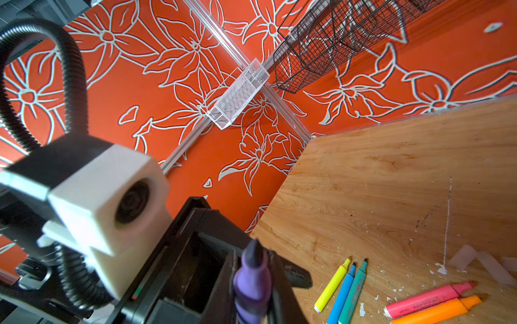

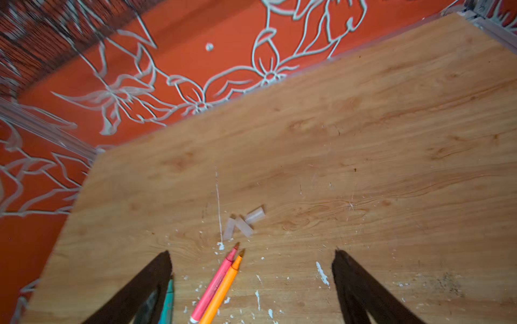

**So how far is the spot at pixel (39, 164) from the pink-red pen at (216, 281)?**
roughly 710 mm

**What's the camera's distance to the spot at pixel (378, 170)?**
roughly 293 mm

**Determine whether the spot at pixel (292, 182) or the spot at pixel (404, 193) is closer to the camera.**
the spot at pixel (404, 193)

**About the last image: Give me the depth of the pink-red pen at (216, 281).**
roughly 300 mm

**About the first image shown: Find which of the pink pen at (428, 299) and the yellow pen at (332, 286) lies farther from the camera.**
the yellow pen

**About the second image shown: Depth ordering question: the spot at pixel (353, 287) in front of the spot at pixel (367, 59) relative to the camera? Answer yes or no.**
yes

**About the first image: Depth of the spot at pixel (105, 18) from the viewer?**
roughly 640 mm

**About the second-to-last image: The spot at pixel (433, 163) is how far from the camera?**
roughly 393 mm

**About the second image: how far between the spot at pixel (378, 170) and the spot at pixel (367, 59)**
roughly 260 mm

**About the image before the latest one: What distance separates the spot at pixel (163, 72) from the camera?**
roughly 705 mm

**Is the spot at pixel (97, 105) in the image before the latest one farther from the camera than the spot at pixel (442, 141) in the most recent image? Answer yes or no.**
yes

